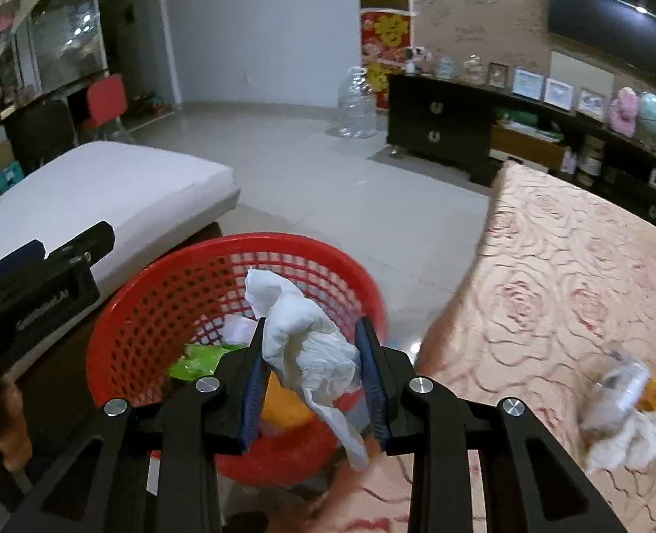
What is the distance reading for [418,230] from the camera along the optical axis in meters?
1.044

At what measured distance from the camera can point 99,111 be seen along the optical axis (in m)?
1.492

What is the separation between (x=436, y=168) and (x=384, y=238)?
0.658m

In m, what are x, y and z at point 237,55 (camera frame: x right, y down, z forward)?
(-0.762, -1.800, 2.133)

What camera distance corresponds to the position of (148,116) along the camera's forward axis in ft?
9.904

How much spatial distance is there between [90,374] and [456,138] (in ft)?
4.758

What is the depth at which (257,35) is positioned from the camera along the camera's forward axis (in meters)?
1.902

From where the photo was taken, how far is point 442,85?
1.110 metres

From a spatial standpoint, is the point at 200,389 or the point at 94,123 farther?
the point at 94,123

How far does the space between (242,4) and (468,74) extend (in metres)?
1.931

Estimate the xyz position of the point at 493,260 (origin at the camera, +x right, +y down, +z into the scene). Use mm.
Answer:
(189, -5, 320)

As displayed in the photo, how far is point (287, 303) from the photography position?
114mm

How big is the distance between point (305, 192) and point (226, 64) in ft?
6.473

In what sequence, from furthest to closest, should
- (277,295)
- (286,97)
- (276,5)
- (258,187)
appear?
(286,97)
(276,5)
(258,187)
(277,295)

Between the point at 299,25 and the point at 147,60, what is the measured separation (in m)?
2.447

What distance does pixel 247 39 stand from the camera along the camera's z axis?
6.477 ft

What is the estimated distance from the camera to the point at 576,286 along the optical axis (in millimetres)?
280

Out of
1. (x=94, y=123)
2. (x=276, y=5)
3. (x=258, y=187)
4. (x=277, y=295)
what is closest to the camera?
(x=277, y=295)

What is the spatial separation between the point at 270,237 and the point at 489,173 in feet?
4.251

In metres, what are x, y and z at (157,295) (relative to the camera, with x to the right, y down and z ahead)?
(-0.150, 0.027, 0.244)

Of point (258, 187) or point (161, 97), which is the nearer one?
point (258, 187)

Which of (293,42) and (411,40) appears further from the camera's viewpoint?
(293,42)

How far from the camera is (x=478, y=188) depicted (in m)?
1.260
